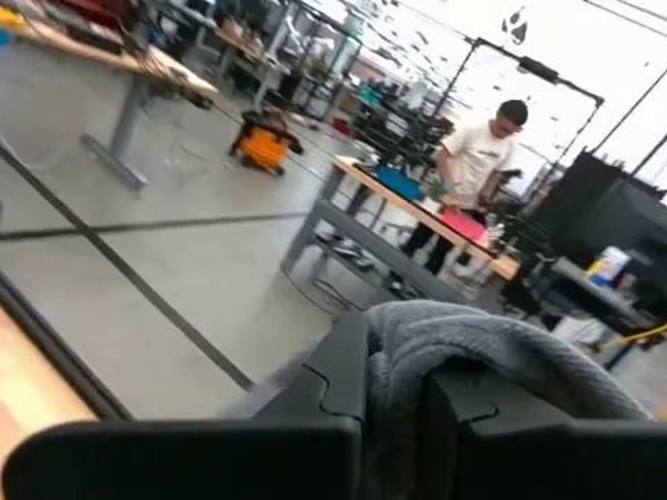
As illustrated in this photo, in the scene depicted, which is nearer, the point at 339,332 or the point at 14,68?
the point at 339,332

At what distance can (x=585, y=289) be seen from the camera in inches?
90.73

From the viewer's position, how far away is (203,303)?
87.49 inches

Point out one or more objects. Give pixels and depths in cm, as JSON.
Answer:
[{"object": "person", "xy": [478, 146], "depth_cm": 254.3}]

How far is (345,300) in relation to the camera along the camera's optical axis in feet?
9.529

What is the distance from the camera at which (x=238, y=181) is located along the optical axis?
3965 millimetres

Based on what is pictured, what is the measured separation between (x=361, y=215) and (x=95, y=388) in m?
2.500

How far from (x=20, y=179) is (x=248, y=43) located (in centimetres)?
389.3

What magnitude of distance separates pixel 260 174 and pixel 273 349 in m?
2.599

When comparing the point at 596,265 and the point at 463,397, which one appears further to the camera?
the point at 596,265

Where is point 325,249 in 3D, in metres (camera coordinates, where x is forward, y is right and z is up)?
(2.913, -0.049, 0.004)

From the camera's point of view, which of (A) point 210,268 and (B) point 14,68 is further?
(B) point 14,68

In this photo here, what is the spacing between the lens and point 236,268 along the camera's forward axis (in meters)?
2.678

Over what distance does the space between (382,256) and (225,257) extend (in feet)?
3.111

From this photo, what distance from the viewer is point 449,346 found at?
0.259 ft

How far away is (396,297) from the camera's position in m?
2.756

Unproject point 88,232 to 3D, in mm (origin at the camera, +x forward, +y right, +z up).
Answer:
(2237, -1231, 87)

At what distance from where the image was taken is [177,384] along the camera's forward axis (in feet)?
5.579
